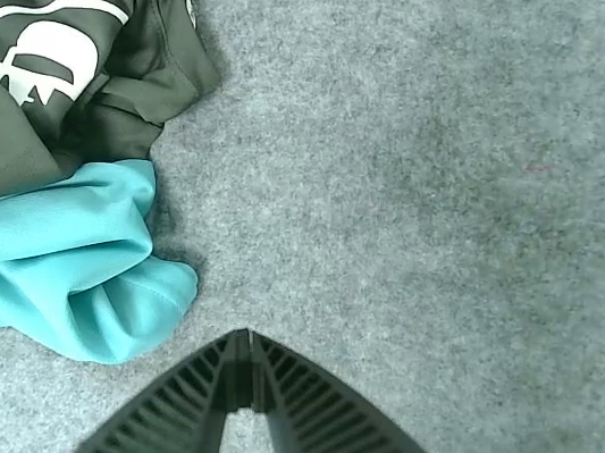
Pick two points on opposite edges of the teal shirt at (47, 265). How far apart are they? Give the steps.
Actual size ≈ 7.8 cm
Edges: (27, 194), (74, 359)
Size in the image = sqrt((74 - 27)^2 + (359 - 194)^2) = 172 px
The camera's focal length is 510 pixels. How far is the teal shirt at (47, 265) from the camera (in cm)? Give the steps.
Distance = focal length * actual size / size in the image = 510 * 7.8 / 172 = 23.1 cm
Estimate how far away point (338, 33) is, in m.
0.272
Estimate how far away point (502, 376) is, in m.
0.263
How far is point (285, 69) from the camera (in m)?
0.275
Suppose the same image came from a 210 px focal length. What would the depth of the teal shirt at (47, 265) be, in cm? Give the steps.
Distance = focal length * actual size / size in the image = 210 * 7.8 / 172 = 9.5 cm
